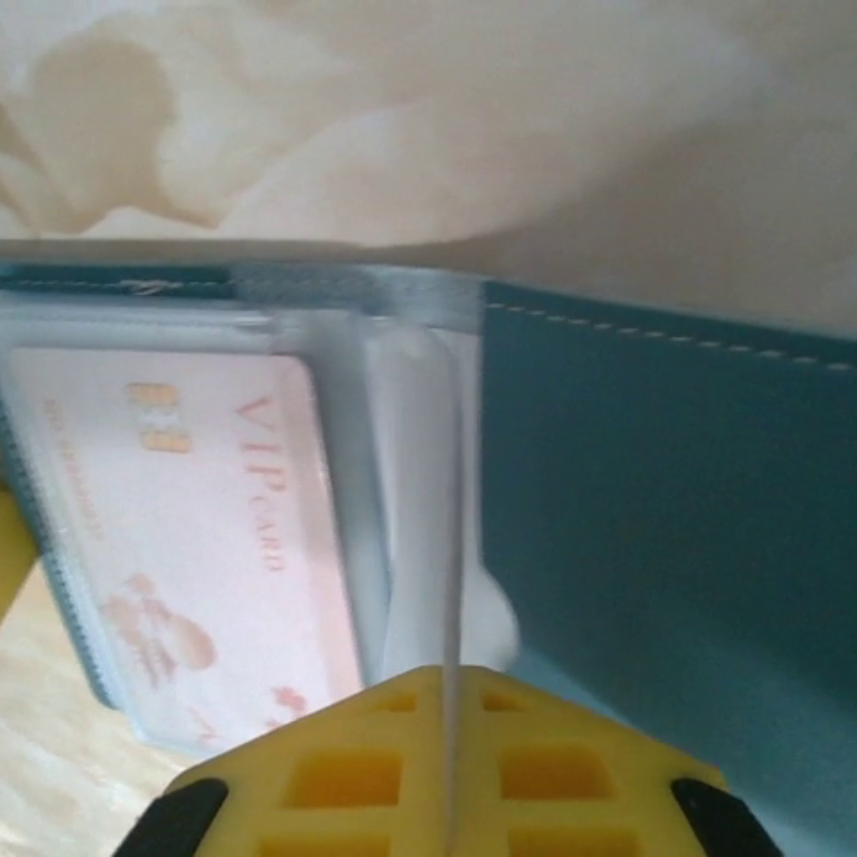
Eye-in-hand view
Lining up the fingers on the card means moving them four centimetres left and two centimetres up.
